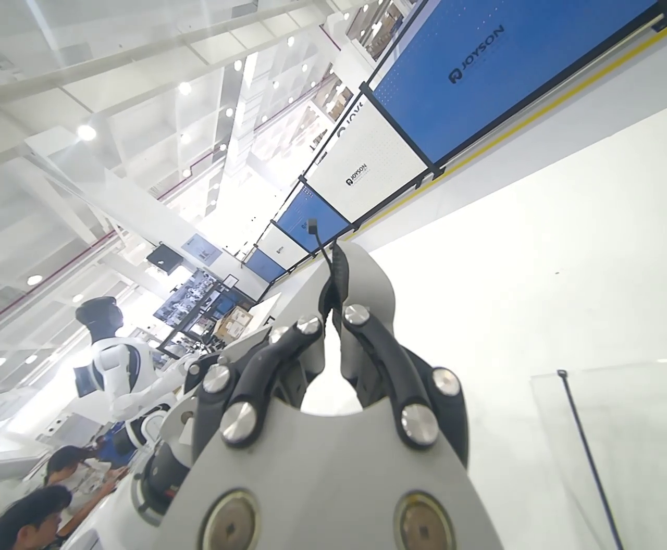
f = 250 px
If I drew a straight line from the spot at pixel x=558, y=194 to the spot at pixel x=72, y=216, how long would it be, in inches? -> 296.5
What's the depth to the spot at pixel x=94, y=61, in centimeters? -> 416.5
